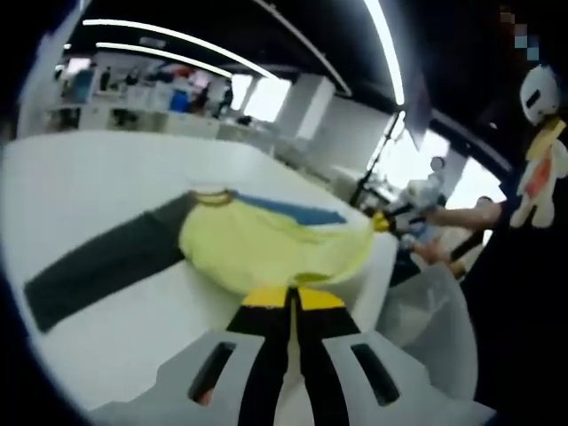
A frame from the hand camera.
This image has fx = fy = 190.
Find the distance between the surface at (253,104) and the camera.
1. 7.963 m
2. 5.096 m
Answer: 2. 5.096 m
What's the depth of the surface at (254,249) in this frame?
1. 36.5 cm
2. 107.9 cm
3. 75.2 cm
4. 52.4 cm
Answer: 1. 36.5 cm
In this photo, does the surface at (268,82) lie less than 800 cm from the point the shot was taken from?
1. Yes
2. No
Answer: 1. Yes
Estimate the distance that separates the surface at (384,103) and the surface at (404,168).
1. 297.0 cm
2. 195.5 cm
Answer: 2. 195.5 cm
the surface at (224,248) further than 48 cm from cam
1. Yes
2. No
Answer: 2. No
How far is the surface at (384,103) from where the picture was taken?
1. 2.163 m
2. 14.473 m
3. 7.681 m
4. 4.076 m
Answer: 4. 4.076 m
